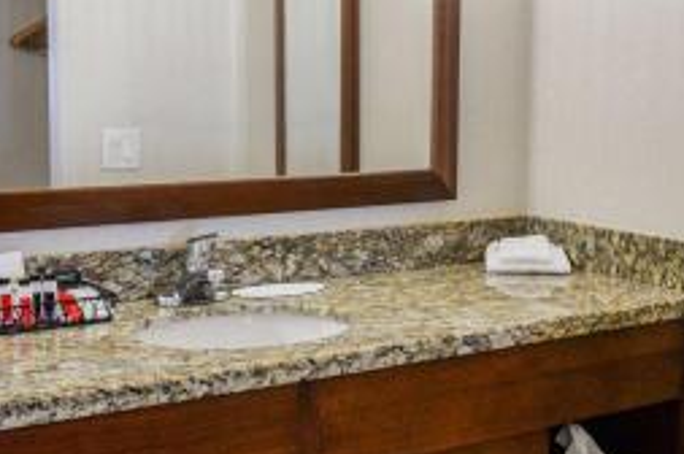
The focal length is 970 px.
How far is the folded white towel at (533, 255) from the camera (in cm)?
207.8
